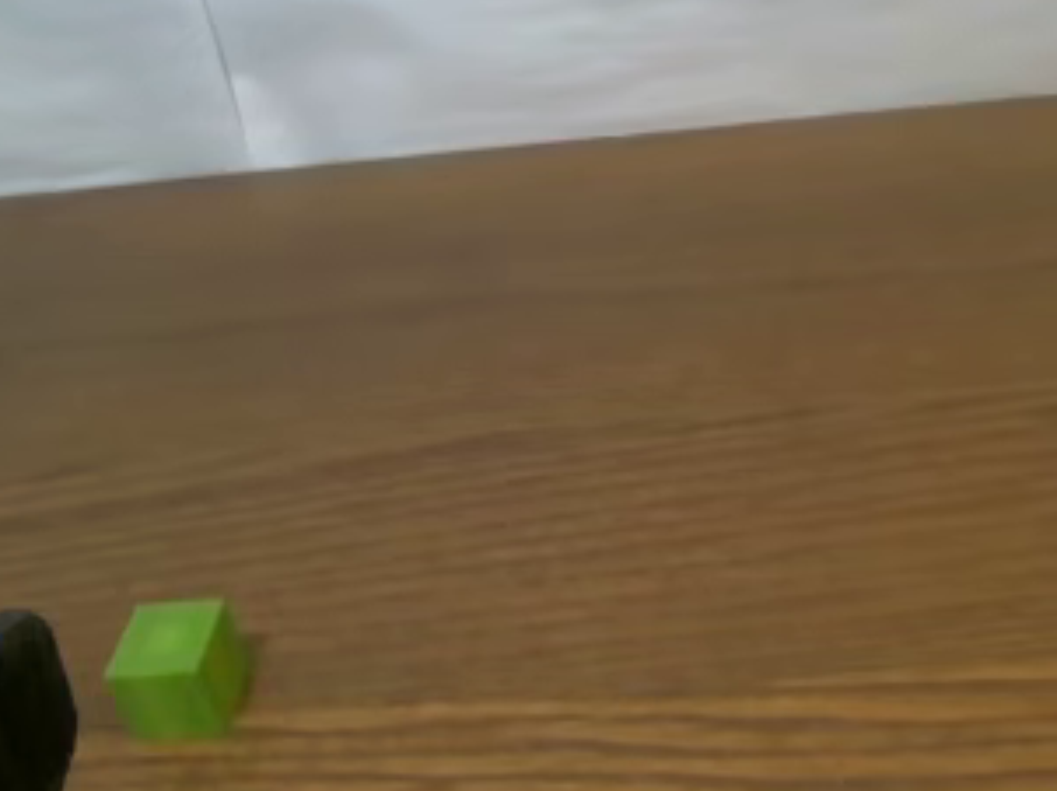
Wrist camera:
how wide the green cube is (inches)? about 1.6 inches
